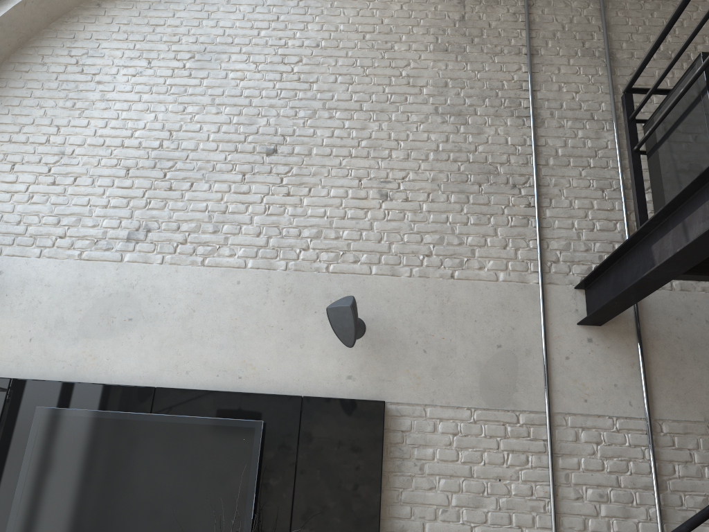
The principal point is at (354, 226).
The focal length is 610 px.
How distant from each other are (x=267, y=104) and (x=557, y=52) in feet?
7.13

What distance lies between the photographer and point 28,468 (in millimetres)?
3405

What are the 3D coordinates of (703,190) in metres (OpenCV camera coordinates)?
(1.41, -0.14, 2.48)

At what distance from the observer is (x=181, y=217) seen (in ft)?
13.5

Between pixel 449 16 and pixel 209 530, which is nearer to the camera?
pixel 209 530

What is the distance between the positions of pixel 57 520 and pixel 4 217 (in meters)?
2.01

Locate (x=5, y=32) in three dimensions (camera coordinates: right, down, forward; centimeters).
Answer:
(-257, -143, 452)

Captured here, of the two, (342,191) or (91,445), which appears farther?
(342,191)

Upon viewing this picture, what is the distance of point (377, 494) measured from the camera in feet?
11.1

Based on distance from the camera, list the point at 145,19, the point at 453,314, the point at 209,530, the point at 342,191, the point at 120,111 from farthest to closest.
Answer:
the point at 145,19
the point at 120,111
the point at 342,191
the point at 453,314
the point at 209,530

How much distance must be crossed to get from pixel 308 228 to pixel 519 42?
2138mm

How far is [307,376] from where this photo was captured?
146 inches

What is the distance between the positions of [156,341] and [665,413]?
10.1ft

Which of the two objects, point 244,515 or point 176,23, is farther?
point 176,23

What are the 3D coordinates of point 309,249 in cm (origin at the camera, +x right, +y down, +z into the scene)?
(-29, 15, 403)

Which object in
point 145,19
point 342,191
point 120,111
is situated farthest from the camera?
point 145,19

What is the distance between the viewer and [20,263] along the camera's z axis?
4028 millimetres

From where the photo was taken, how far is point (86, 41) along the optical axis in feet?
15.4

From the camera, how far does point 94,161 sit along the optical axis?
14.1ft

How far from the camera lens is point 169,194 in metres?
4.19

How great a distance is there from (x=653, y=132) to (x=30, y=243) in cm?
381

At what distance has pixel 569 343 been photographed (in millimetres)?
3743

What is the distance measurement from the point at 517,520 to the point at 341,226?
2021 millimetres
